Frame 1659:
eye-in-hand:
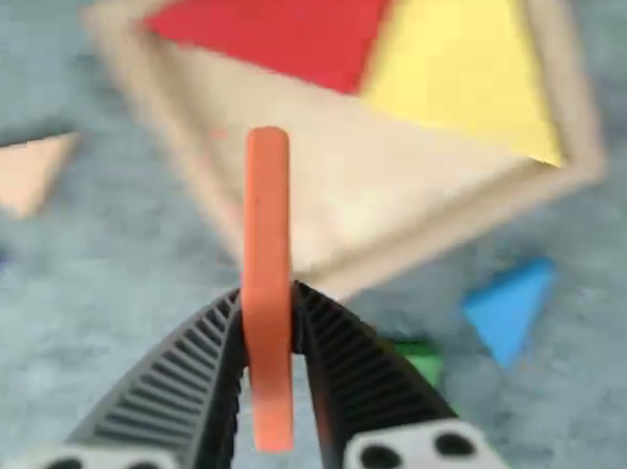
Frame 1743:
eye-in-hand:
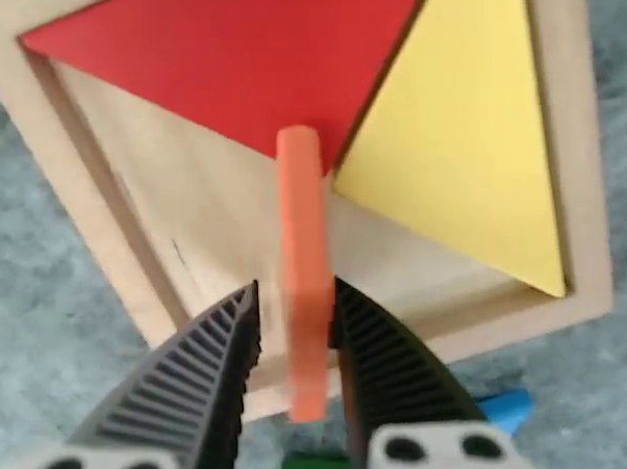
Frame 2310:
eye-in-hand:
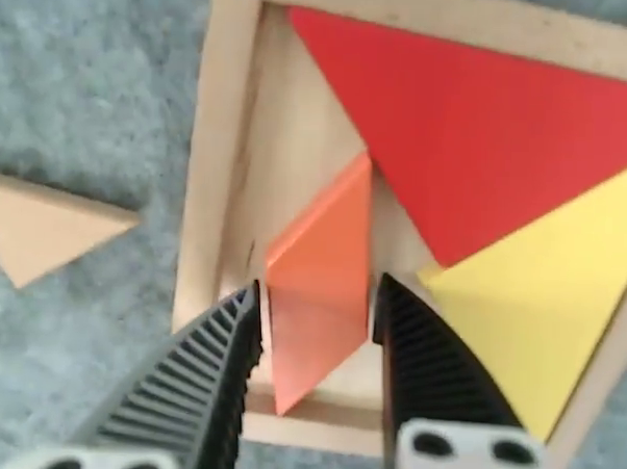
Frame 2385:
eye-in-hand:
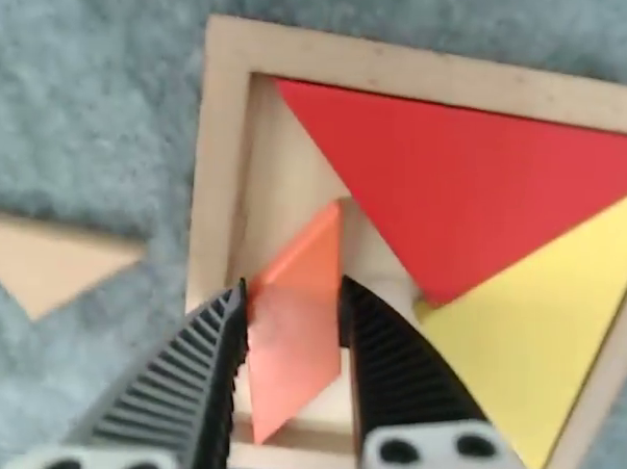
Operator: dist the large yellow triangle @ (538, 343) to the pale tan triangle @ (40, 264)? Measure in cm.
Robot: About 13.4 cm.
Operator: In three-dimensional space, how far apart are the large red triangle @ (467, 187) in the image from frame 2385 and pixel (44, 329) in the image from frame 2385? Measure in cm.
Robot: That's roughly 12.2 cm.
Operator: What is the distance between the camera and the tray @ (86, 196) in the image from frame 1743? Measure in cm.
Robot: Around 11.1 cm.
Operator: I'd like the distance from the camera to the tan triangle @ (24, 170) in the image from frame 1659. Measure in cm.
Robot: Maybe 15.8 cm.
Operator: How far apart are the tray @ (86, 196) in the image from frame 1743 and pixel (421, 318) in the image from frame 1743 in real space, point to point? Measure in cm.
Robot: I get 9.4 cm.
